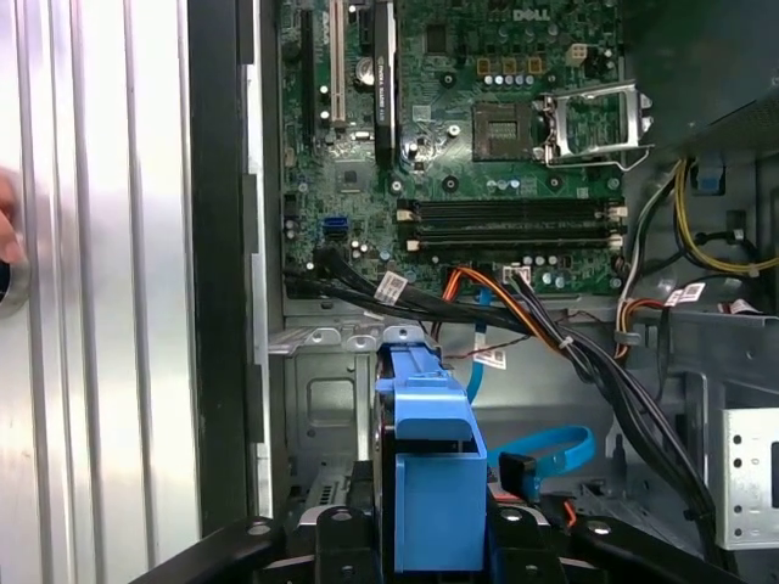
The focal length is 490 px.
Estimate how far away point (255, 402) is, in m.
0.19
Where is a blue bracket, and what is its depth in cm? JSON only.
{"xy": [440, 486], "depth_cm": 10.9}
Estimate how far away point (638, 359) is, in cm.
31.8
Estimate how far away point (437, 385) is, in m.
0.13
